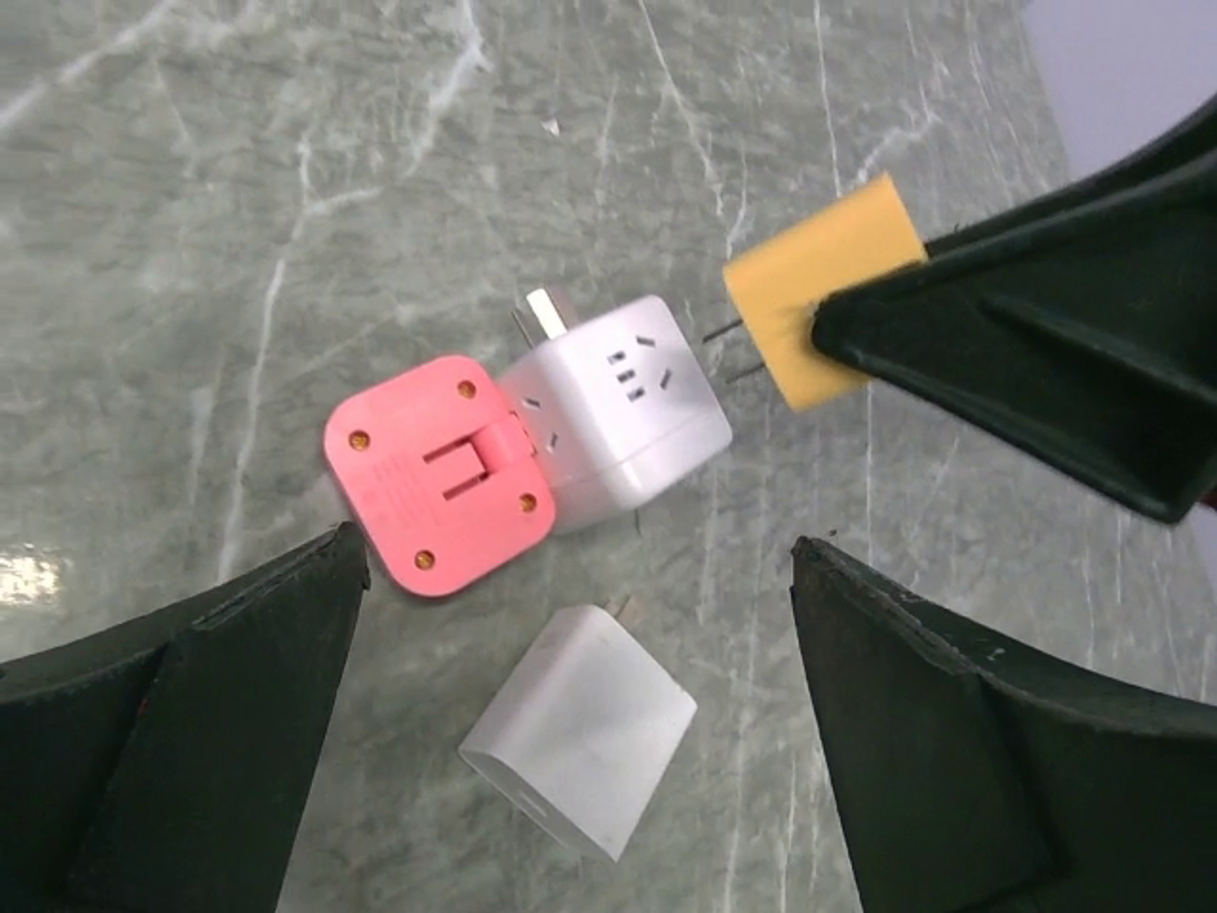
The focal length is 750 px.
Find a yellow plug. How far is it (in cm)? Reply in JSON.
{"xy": [822, 295], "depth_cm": 16.5}
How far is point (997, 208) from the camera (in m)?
0.569
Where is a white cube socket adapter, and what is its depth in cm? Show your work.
Location: (620, 407)
Edge pixels: (580, 324), (651, 497)
Size in pixels = sqrt((651 - 580)**2 + (497 - 324)**2) = 187 px
True size ~ 5.6 cm
Distance from the camera = focal length * true size / size in pixels = 750 * 5.6 / 187 = 22.5 cm
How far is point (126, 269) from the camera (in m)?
0.209
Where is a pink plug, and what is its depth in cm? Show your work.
Location: (440, 474)
Edge pixels: (389, 381), (494, 567)
Size in pixels = sqrt((494 - 389)**2 + (567 - 381)**2) = 214 px
True size ~ 6.4 cm
Distance from the camera = focal length * true size / size in pixels = 750 * 6.4 / 214 = 22.4 cm
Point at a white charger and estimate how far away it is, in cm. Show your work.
Location: (580, 727)
Edge pixels: (511, 676), (659, 782)
Size in pixels = sqrt((659 - 511)**2 + (782 - 676)**2) = 182 px
True size ~ 5.6 cm
Distance from the camera = focal length * true size / size in pixels = 750 * 5.6 / 182 = 23.1 cm
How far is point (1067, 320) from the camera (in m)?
0.143
